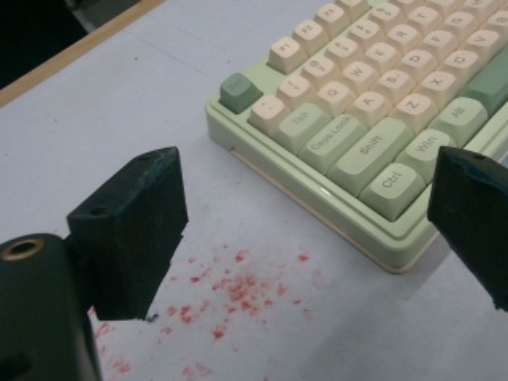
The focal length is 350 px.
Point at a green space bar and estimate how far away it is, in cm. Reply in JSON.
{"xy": [507, 72], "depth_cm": 15.9}
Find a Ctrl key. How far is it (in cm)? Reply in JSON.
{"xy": [396, 186], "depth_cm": 13.8}
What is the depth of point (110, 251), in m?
0.072
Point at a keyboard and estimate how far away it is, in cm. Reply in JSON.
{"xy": [394, 78], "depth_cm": 17.3}
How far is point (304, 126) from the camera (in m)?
0.167
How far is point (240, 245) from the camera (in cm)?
17.5
